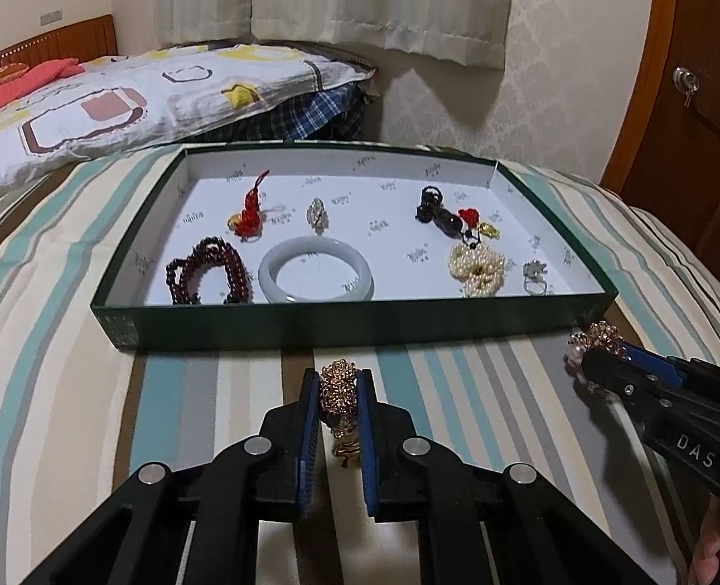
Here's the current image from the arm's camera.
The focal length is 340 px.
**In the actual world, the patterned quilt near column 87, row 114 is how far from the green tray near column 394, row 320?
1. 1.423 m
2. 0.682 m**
2.

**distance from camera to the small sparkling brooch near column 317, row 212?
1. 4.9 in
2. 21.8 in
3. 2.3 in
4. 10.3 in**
4.

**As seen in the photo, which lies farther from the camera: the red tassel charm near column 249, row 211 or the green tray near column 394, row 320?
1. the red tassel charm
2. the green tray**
1.

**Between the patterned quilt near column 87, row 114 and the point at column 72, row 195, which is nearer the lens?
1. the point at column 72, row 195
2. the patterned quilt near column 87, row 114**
1.

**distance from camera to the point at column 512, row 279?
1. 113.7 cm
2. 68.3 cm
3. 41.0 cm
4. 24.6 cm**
4.

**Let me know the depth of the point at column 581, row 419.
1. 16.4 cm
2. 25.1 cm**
1.

